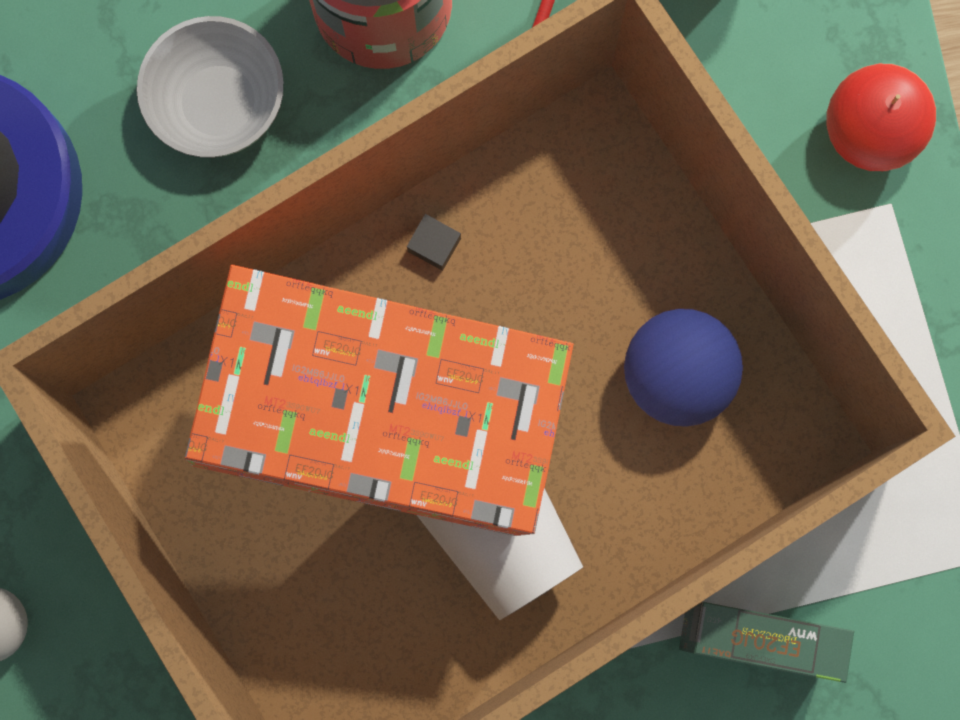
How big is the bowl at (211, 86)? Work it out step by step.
Real size ≈ 8.5 cm
Endpoints: (137, 86), (282, 86)
Size in the image = 282 - 137 = 145 px
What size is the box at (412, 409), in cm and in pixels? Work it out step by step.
Real size ≈ 17.5 cm
Endpoints: (207, 364), (553, 441)
Size in the image = √((553 - 207)² + (441 - 364)²) = 354 px
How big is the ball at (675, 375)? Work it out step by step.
Real size ≈ 6.5 cm
Endpoints: (642, 409), (724, 326)
Size in the image = √((724 - 642)² + (409 - 326)²) = 117 px
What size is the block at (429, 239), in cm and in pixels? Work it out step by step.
Real size ≈ 2.5 cm
Endpoints: (415, 232), (453, 252)
Size in the image = √((453 - 415)² + (252 - 232)²) = 43 px
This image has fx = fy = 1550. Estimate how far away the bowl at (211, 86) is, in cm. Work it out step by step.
Distance = focal length · real size / size in the image = 1550 · 8.5 / 145 = 90.9 cm
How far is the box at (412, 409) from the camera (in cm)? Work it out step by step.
Distance = focal length · real size / size in the image = 1550 · 17.5 / 354 = 76.6 cm
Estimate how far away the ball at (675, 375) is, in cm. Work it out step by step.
Distance = focal length · real size / size in the image = 1550 · 6.5 / 117 = 86.1 cm
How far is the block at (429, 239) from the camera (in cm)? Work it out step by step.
Distance = focal length · real size / size in the image = 1550 · 2.5 / 43 = 90.1 cm
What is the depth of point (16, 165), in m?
0.901
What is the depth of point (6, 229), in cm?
90.0
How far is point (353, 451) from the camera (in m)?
0.763
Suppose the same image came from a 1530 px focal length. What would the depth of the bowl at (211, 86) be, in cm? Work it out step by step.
Distance = focal length · real size / size in the image = 1530 · 8.5 / 145 = 89.7 cm
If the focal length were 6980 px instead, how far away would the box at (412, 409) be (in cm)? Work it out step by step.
Distance = focal length · real size / size in the image = 6980 · 17.5 / 354 = 345.1 cm
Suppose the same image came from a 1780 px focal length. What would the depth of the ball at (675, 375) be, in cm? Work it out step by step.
Distance = focal length · real size / size in the image = 1780 · 6.5 / 117 = 98.9 cm
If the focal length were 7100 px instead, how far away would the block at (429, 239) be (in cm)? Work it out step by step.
Distance = focal length · real size / size in the image = 7100 · 2.5 / 43 = 412.8 cm
